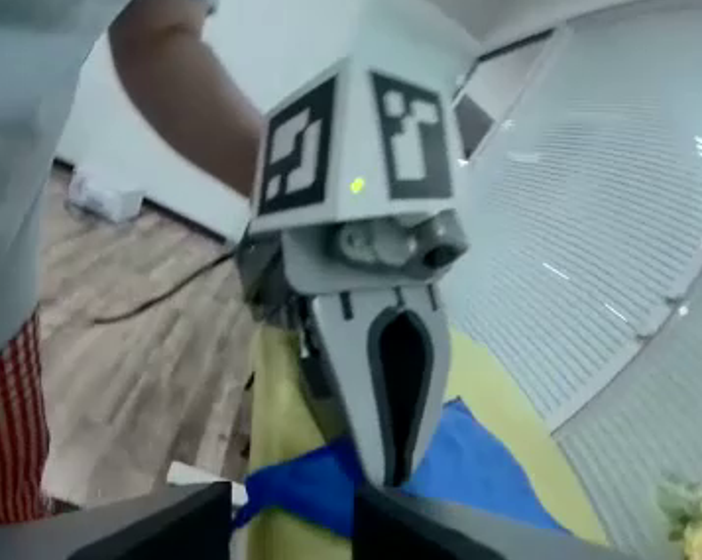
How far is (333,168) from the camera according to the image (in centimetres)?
9.9

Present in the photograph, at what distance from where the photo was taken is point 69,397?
2.095 feet

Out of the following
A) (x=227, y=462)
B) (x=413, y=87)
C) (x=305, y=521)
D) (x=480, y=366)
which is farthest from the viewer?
(x=227, y=462)

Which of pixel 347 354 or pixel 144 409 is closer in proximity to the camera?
pixel 347 354

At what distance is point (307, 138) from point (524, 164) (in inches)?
49.35

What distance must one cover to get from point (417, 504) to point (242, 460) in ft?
3.572

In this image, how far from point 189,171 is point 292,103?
2.322 metres

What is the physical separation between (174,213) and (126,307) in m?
1.216

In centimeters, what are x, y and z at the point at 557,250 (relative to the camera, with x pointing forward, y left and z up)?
(78.4, -57.3, 9.8)

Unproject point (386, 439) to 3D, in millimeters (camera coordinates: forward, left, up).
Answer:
(125, -19, -72)

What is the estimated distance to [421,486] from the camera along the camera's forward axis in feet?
0.538

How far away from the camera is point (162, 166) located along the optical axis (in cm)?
193.4

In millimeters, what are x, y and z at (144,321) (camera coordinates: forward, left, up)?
(1144, 941, -162)

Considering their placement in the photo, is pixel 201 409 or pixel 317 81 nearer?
pixel 317 81

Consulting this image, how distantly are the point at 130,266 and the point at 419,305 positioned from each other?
1.764 m

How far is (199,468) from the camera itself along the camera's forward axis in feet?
2.491

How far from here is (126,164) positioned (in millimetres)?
1861

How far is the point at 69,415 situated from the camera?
596 mm

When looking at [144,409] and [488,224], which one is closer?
[144,409]

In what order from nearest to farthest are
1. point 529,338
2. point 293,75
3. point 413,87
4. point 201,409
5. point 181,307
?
1. point 413,87
2. point 529,338
3. point 201,409
4. point 181,307
5. point 293,75

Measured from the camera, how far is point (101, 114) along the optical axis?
1.675m

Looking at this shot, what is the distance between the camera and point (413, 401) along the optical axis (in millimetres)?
151

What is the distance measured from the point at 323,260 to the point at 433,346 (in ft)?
0.267
